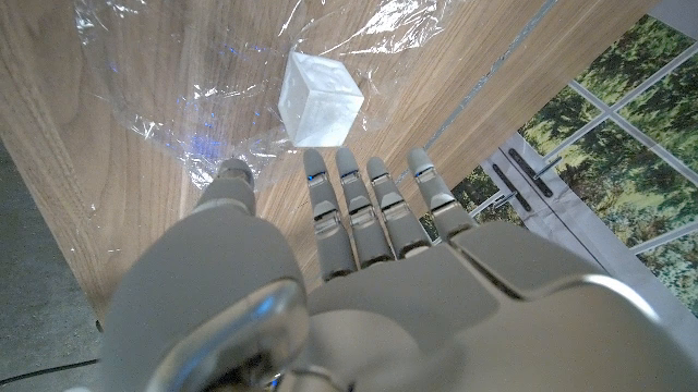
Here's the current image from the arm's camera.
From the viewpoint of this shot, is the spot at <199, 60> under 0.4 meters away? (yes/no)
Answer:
yes
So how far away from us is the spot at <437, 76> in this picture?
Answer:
Somewhere near 0.306 meters.
